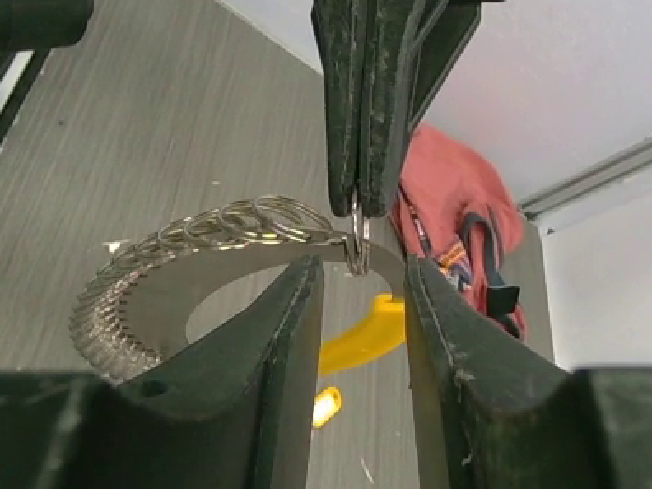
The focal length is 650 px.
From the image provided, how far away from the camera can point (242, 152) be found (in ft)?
2.064

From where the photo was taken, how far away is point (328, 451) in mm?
566

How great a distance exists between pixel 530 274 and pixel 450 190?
0.230 m

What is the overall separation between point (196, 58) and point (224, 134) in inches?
3.31

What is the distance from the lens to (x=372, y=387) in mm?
627

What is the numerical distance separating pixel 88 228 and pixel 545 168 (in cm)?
68.5

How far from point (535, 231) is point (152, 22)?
2.105 ft

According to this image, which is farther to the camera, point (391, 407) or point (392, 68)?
point (391, 407)

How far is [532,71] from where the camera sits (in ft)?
2.600

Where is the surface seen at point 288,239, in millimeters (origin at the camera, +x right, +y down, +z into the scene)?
(-9, -1, 156)

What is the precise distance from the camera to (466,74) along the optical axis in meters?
0.809

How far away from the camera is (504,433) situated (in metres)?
0.046

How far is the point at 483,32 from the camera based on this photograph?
0.752 m

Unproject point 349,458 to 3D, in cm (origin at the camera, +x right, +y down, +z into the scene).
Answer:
(2.2, 18.5, 57.8)

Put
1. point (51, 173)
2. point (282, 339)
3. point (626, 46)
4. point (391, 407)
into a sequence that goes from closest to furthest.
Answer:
point (282, 339)
point (51, 173)
point (391, 407)
point (626, 46)

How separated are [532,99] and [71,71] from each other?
0.570 meters

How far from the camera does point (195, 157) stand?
588 millimetres

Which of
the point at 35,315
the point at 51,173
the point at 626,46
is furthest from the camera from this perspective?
the point at 626,46

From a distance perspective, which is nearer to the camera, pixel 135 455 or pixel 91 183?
pixel 135 455

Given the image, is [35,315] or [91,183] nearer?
[35,315]

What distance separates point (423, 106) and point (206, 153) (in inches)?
17.67

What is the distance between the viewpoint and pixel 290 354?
0.093 m

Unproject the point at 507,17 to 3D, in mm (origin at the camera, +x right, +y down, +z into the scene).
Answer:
(214, -267, 730)
